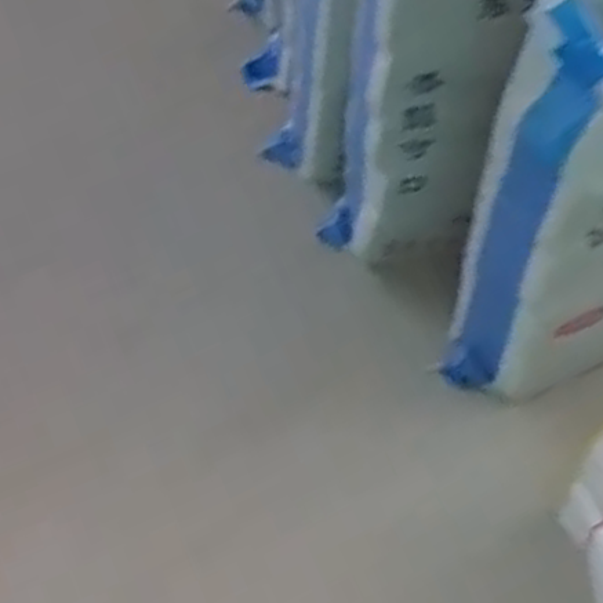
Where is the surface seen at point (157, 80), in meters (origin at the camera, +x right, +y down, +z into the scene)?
(-0.242, -0.372, 1.731)

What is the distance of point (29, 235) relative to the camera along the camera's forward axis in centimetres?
180.5

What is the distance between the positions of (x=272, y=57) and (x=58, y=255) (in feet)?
1.63

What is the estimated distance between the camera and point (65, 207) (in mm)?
1734

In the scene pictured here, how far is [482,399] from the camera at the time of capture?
1440mm

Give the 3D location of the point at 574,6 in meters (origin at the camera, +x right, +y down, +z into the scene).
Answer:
(0.267, -0.289, 1.006)

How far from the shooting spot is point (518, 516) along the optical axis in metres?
1.39

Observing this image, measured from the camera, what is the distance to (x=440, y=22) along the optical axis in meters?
1.22

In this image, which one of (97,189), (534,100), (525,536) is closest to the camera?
(534,100)

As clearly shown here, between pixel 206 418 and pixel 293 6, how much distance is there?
0.66m

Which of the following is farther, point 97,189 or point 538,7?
point 97,189

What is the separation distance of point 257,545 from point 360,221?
0.46m

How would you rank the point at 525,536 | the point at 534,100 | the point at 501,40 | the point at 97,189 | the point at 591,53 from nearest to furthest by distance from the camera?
the point at 591,53, the point at 534,100, the point at 501,40, the point at 525,536, the point at 97,189

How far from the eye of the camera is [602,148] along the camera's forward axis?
1064 mm

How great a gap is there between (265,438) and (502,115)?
57.7cm

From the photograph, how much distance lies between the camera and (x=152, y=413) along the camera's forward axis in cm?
156.2

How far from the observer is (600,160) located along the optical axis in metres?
1.07

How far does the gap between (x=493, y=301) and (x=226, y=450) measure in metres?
0.43

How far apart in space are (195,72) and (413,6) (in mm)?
622

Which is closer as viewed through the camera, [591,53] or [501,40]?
[591,53]

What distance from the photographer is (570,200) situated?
3.748 ft

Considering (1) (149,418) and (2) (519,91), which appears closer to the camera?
(2) (519,91)

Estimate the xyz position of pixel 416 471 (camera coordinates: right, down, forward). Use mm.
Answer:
(152, 224, 1433)
